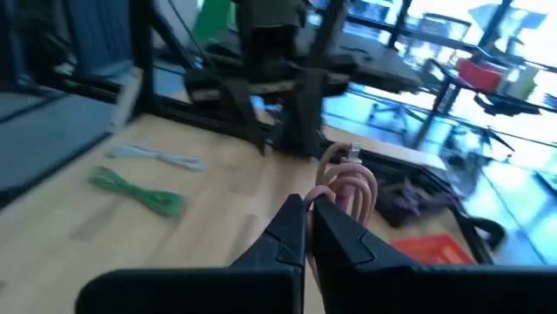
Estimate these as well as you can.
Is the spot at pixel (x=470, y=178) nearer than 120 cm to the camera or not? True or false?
False.
